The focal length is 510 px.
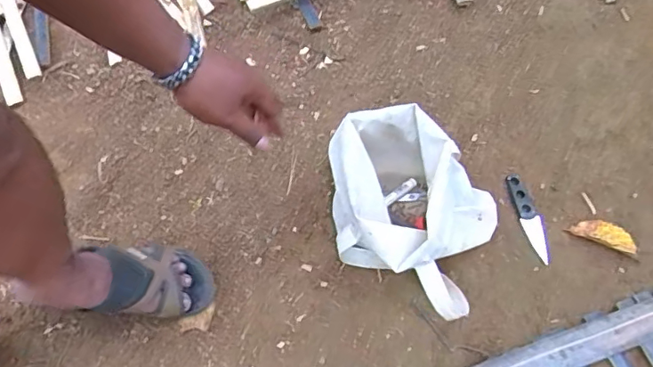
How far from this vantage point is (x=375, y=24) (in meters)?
1.018

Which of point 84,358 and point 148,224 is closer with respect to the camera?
point 84,358

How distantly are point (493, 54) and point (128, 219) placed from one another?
0.732 metres

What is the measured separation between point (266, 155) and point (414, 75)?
1.044ft

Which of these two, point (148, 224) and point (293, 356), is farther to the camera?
point (148, 224)

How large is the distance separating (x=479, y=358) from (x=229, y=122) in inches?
19.99

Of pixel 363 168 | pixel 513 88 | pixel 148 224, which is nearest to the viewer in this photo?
pixel 363 168

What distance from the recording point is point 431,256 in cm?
69.5

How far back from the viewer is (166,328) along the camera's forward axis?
78.3cm

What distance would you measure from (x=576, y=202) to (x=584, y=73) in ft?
0.886

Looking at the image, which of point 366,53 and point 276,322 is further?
point 366,53

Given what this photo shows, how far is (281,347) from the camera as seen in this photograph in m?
0.766

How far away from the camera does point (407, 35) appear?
1.002 meters

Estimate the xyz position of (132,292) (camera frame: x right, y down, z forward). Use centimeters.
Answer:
(-28.9, 16.2, 76.3)

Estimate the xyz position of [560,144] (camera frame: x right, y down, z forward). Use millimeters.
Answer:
(407, -67, 891)

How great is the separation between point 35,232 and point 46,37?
633 mm

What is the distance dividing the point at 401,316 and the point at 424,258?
0.126m

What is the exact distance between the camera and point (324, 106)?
3.097 ft

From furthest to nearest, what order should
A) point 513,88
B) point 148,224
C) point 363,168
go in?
point 513,88
point 148,224
point 363,168

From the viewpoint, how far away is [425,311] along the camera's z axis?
30.17 inches

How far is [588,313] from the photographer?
0.762 meters

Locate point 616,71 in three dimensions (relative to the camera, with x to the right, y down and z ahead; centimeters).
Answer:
(53.9, -20.8, 95.5)

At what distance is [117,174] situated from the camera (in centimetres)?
88.6
